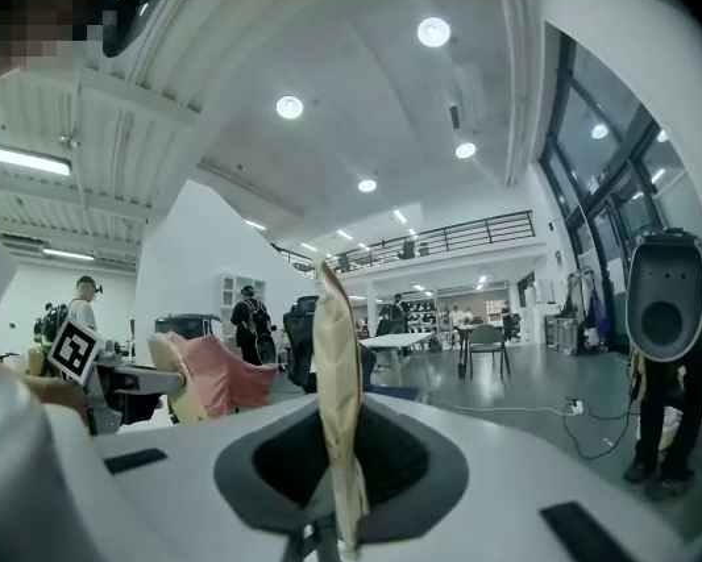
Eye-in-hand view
Which has the lower depth value, the point at x=332, y=115 or the point at x=229, y=183?
[a] the point at x=229, y=183
[b] the point at x=332, y=115
b
I'm trying to figure out if the point at x=224, y=369 or the point at x=503, y=400 is closer to the camera. Which?
[a] the point at x=503, y=400
[b] the point at x=224, y=369
b
What's the depth to the point at x=225, y=209?
[a] 18.5 ft
[b] 4.3 ft
[c] 11.4 ft
[d] 7.0 ft
c
How far is the point at x=437, y=261 from where the picture was taken?
[a] 37.2 ft
[b] 17.8 ft
b
Camera distance of the point at x=372, y=183?
[a] 17.2 ft
[b] 30.0 ft
a
Give an estimate of the distance between the point at x=437, y=261 and the point at x=332, y=115.
[a] 15.3 ft
[b] 30.5 ft
[c] 60.8 ft
a
